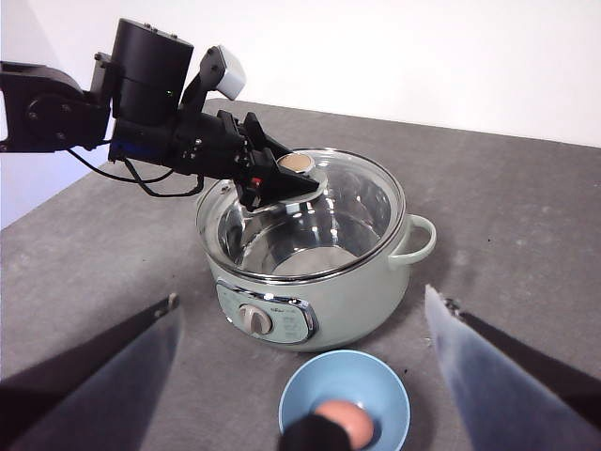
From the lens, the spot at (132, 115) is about 34.5 cm away.
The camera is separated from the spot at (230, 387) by 48.0 cm.
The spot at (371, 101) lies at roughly 87.8 cm from the camera.
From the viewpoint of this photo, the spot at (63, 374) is 8.1 cm away.
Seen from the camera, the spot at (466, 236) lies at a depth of 59.8 cm.
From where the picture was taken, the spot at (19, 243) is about 74.7 cm away.
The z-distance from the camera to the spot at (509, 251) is 56.6 cm.
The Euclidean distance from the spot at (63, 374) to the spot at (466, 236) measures 58.2 cm.
